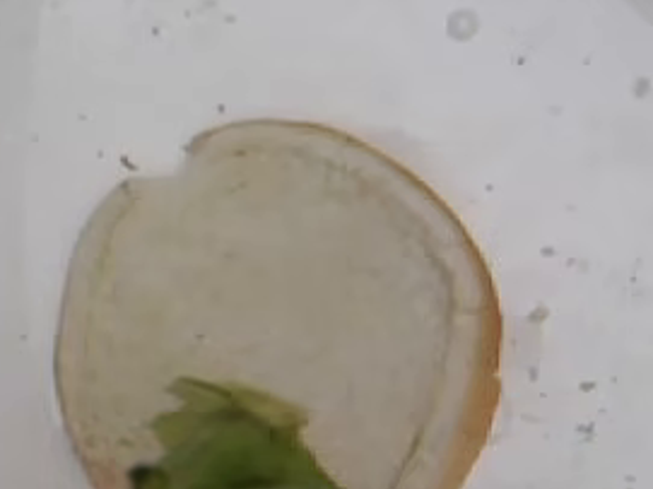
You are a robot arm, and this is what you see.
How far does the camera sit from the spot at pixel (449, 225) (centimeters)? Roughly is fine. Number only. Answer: 23
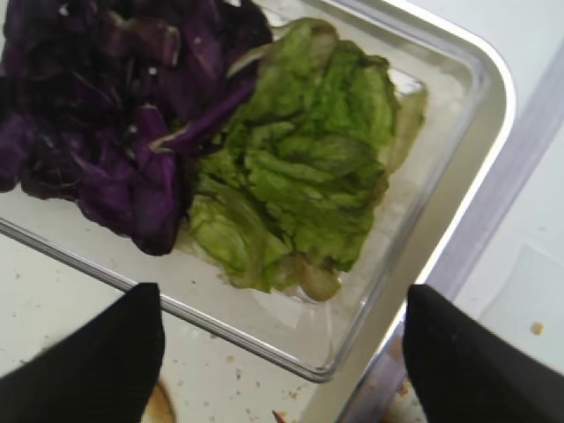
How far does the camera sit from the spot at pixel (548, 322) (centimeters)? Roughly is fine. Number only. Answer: 21
